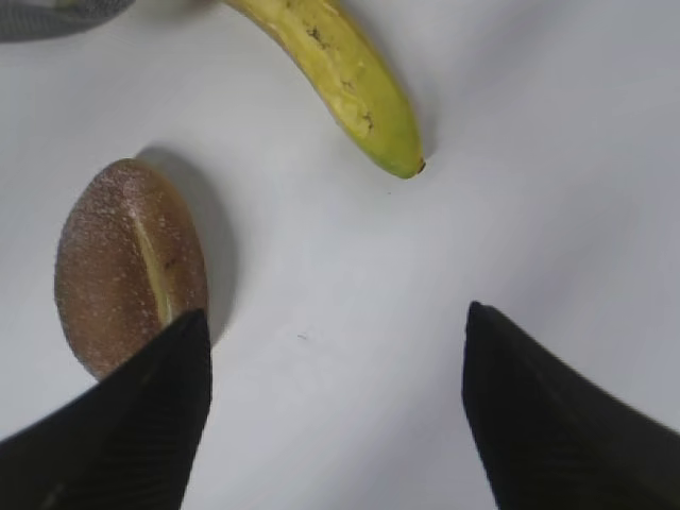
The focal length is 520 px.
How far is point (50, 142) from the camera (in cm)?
29.0
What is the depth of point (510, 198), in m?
0.29
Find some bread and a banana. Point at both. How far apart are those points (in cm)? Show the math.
Bread: pixel (131, 268), depth ≈ 24.0 cm
Banana: pixel (315, 31), depth ≈ 25.1 cm
Difference in the image plane ≈ 14.1 cm
Depth difference = 25.1 − 24.0 = 1.1 cm
Distance = √(difference in the image plane² + depth difference²) = √(14.1² + 1.1²) = 14.1 cm
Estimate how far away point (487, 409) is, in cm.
10.6
